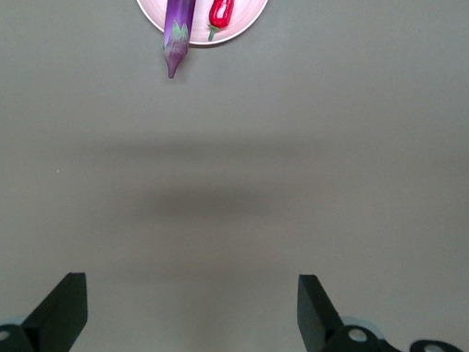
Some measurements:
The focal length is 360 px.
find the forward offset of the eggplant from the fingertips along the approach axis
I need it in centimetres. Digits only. 32.0
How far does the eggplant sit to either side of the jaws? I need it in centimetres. left 3.3
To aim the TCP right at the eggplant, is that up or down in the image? up
